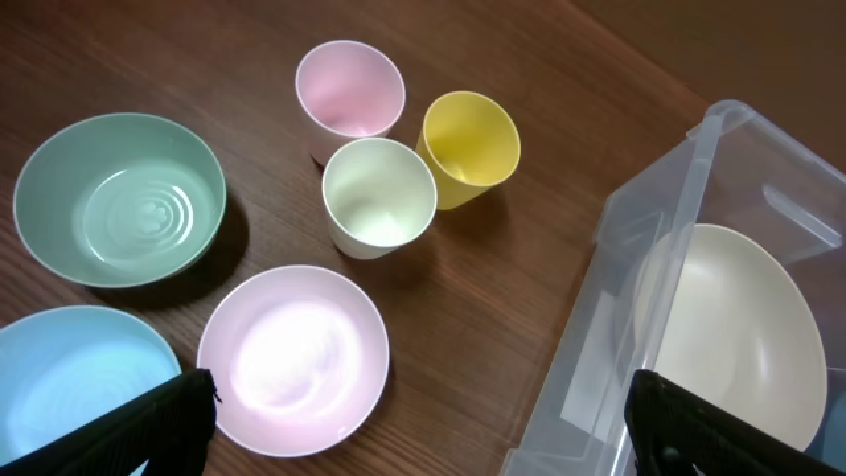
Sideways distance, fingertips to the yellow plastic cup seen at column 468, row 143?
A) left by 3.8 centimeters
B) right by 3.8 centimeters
B)
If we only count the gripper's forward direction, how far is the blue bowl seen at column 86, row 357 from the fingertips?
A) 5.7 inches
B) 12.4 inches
A)
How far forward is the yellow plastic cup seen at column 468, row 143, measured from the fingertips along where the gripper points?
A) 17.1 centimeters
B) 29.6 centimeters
B)
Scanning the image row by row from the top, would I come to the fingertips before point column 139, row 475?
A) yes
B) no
A)
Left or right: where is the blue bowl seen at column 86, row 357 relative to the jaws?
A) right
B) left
B)
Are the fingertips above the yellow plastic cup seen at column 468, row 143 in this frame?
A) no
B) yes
A)
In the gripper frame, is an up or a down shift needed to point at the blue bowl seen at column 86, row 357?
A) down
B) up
A)
